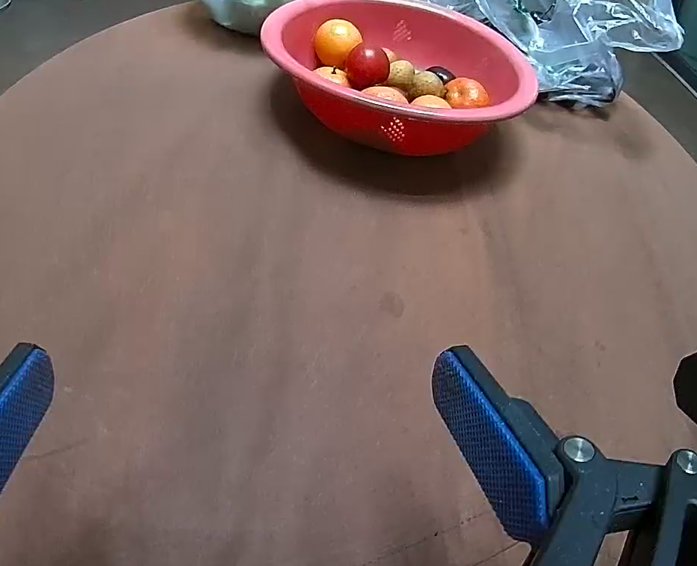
Query: By what amount is the spot at (594,31) deeper than the spot at (37,529)?
Result: approx. 16.1 centimetres
Query: Given the spot at (379,400) and the spot at (494,71), return the one closer to the camera.
Result: the spot at (379,400)
Query: How much distance separates the camera from the spot at (391,128)?
Result: approx. 25.7 centimetres
Query: Work out how far the spot at (275,144) is from the camera's viewpoint.
Result: approx. 28.7 centimetres
Query: the depth at the spot at (121,213)?
Result: approx. 23.3 centimetres
